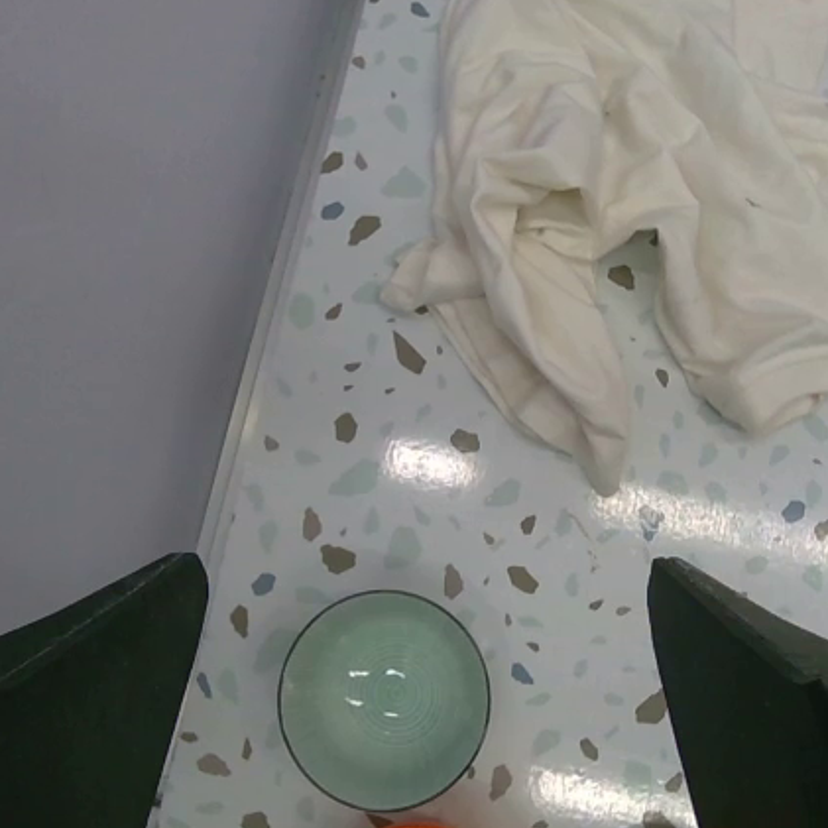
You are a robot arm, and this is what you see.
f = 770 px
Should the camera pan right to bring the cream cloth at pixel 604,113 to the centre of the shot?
yes
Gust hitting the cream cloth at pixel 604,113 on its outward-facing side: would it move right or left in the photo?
left
